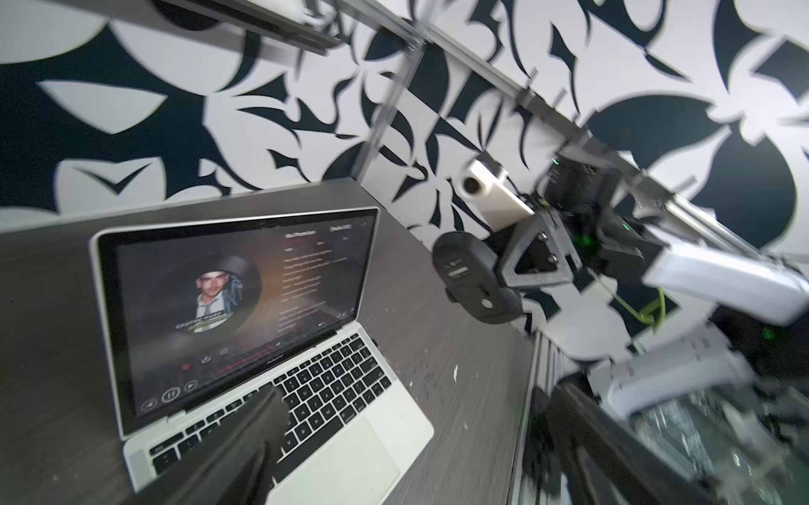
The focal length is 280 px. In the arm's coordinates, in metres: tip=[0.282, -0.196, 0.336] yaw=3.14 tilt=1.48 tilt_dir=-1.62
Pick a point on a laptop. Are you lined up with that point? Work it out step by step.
Laptop: at (229, 300)
Going straight down, the gripper lands: below the picture
Error right in the picture ~ -0.116 m
Error up in the picture ~ 0.170 m
Picture right, in the arm's axes = (cos(yaw), sin(yaw)) = (cos(3.14), sin(3.14)) = (-1.000, 0.002)
Picture up, in the arm's axes = (-sin(yaw), cos(yaw)) = (-0.002, -1.000)
Move = error right * picture right + error up * picture up = -0.116 * (-1.000, 0.002) + 0.170 * (-0.002, -1.000) = (0.116, -0.170) m
Goal = tip + move = (0.282, -0.196) + (0.116, -0.170) = (0.398, -0.366) m
Length of the move = sqrt(0.116**2 + (-0.170)**2) = 0.206 m
Lined up (within 0.02 m)? 0.206 >= 0.02, so no
